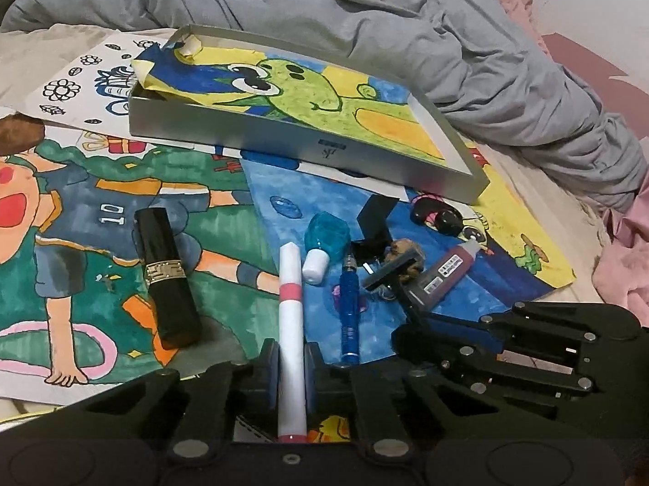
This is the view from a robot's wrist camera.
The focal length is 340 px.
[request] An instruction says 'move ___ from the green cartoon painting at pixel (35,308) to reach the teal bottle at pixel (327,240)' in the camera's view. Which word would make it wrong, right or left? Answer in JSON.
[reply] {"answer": "left"}
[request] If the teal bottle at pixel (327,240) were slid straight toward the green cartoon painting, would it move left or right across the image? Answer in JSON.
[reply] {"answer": "left"}
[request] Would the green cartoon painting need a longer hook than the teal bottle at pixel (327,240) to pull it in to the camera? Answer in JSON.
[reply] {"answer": "no"}
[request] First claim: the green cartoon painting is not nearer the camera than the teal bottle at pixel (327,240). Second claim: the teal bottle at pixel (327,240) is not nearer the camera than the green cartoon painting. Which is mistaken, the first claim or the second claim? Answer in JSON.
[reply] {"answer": "the first claim"}
